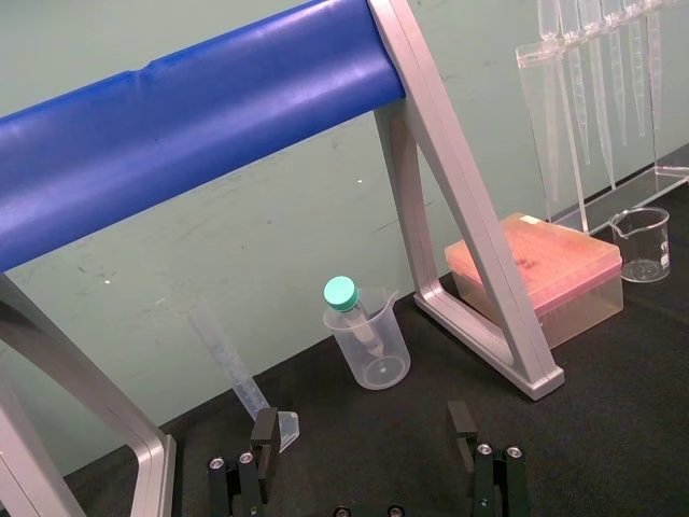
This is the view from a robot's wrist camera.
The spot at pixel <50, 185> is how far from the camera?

Roughly 22.6 cm.

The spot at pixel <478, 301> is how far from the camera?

Roughly 35.4 cm.

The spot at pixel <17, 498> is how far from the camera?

Roughly 24.2 cm.

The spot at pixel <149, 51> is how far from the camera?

Roughly 55.2 cm.

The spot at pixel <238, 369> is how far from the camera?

Roughly 32.2 cm.

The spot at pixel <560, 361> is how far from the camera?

Roughly 29.2 cm.

